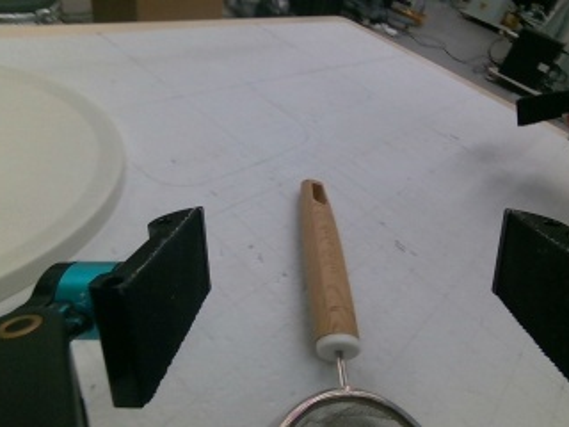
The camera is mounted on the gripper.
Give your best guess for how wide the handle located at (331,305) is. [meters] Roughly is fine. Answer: 0.02 meters
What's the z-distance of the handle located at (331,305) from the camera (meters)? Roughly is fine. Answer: 0.18 meters
